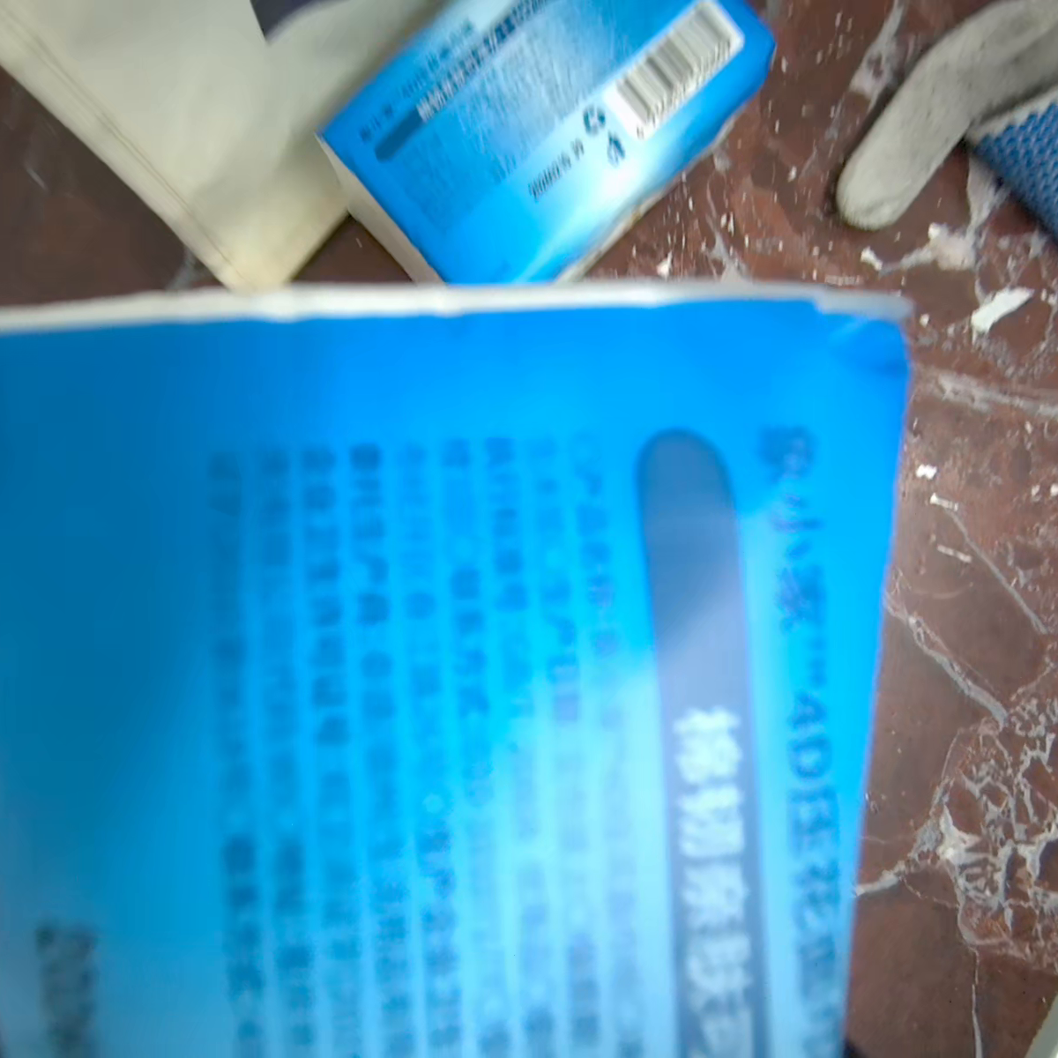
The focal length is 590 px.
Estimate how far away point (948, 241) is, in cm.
26.2
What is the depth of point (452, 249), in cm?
20.1
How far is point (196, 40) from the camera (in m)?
0.174
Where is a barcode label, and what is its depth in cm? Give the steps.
Location: (699, 46)
Endpoints: (652, 45), (696, 92)
Size in pixels = √((696 − 652)² + (92 − 45)²) = 64 px
Physical size ≈ 2.0 cm
Distance from the camera = focal length × physical size ÷ size in pixels = 590 × 2.0 ÷ 64 = 18.4 cm
